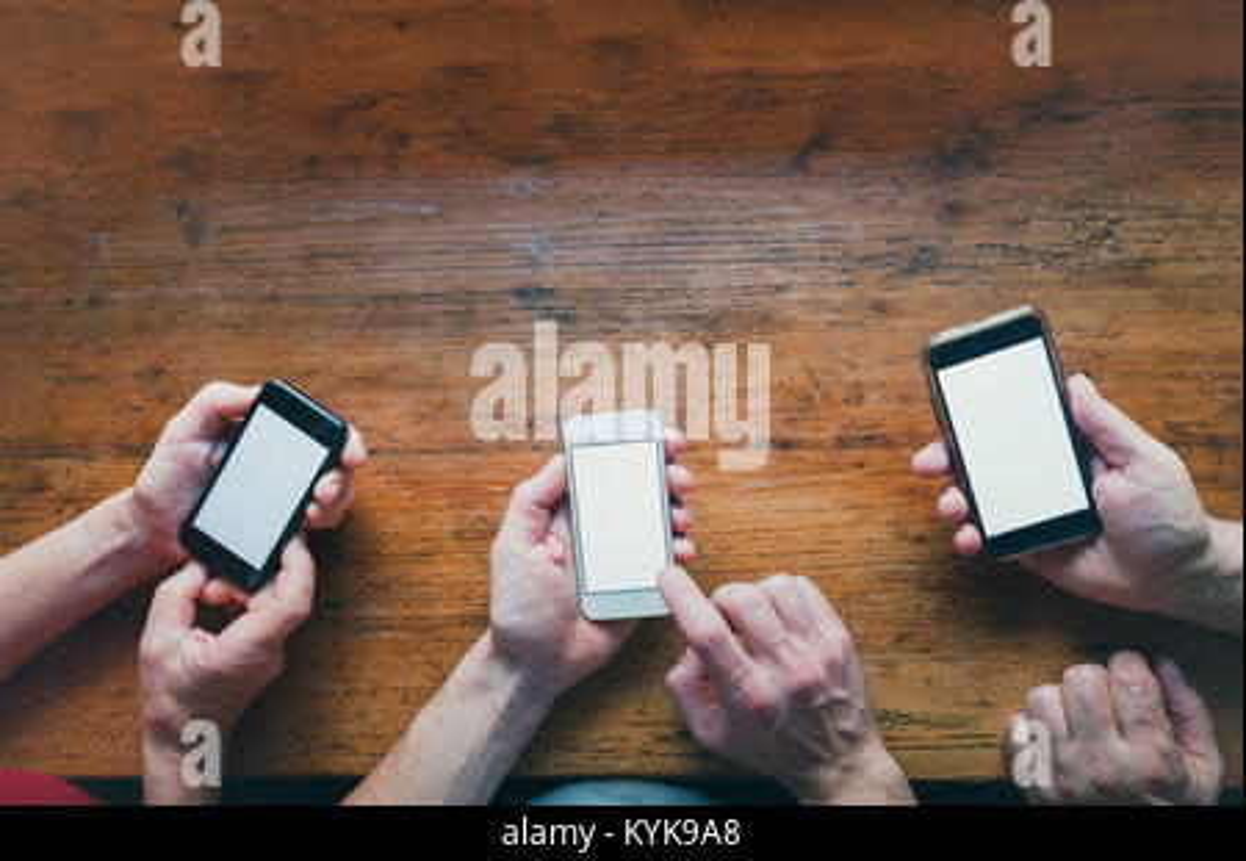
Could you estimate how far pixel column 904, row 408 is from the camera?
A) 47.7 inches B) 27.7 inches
B
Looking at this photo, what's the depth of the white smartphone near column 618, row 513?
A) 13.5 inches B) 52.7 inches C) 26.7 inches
C
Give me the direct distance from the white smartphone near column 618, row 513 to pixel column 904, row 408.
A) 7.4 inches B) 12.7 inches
A
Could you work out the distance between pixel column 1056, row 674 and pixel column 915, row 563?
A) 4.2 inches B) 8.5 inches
A
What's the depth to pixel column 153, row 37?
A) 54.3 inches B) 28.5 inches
B
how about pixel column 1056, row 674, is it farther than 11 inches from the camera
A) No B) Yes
B
